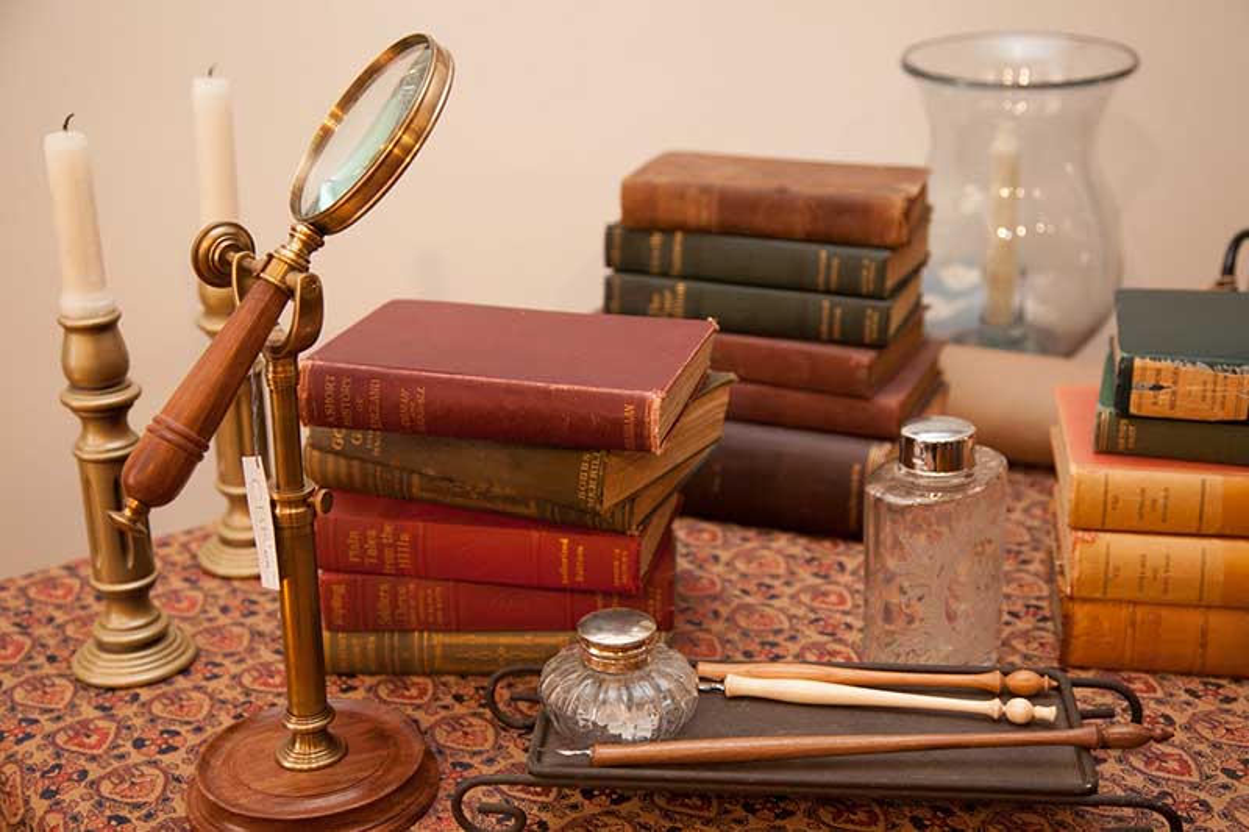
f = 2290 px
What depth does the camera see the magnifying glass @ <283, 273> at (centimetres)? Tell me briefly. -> From the lens, the magnifying glass @ <283, 273> is about 102.7 cm away.
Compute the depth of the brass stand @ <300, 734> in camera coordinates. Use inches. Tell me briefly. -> The distance between the lens and the brass stand @ <300, 734> is 43.4 in.
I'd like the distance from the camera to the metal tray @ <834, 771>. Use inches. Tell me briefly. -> Measured from the camera, the metal tray @ <834, 771> is 41.7 in away.
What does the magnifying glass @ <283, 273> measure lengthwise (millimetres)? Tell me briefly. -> A ruler laid along the magnifying glass @ <283, 273> would read about 253 mm.
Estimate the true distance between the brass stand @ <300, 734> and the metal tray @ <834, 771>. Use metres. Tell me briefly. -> The estimated distance from the metal tray @ <834, 771> to the brass stand @ <300, 734> is 0.257 m.
